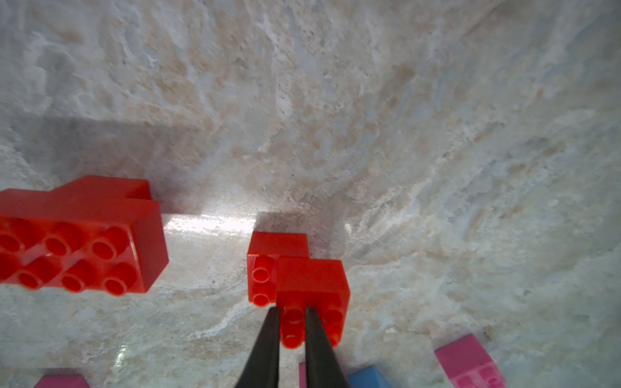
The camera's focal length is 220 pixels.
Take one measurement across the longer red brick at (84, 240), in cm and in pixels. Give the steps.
Physical span ≈ 5.0 cm
Opposite edges: (84, 177), (84, 290)
Span in pixels = 290 - 177 = 113 px
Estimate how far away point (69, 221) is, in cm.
7.7
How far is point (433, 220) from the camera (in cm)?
12.8
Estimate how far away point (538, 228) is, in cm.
13.1
